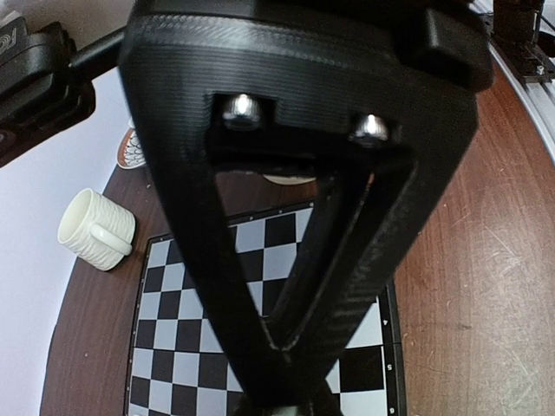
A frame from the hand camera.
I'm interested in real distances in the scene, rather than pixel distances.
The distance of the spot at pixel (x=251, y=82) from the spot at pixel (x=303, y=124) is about 0.010 m.
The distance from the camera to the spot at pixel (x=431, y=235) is 0.226 m.
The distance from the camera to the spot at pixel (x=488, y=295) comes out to 0.182 m.
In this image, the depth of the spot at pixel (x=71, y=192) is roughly 0.467 m.
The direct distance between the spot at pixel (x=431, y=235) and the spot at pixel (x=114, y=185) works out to 0.537 m.
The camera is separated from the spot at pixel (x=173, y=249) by 0.315 m.
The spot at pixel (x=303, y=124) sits 0.042 m from the camera.
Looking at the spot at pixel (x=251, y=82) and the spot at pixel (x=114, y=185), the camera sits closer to the spot at pixel (x=251, y=82).
